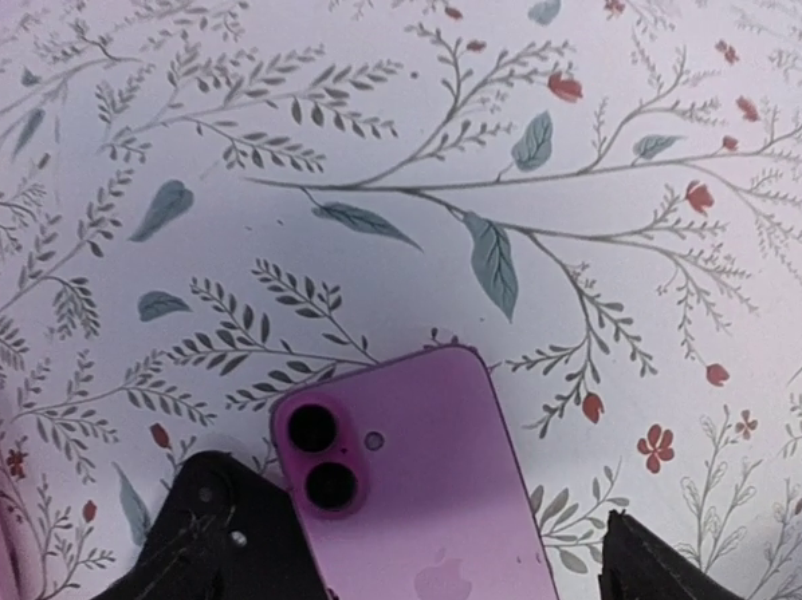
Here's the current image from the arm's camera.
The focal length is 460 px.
- How far ahead of your fingertips is the pink phone at x=400, y=465, counting only the way the gripper faces? A rough figure will do.
- About 39 mm, forward only.
- Could you work out how far sideways the hand needs to shift to line up with the pink phone at x=400, y=465? A rough figure will do.
- It comes to 5 mm to the left.
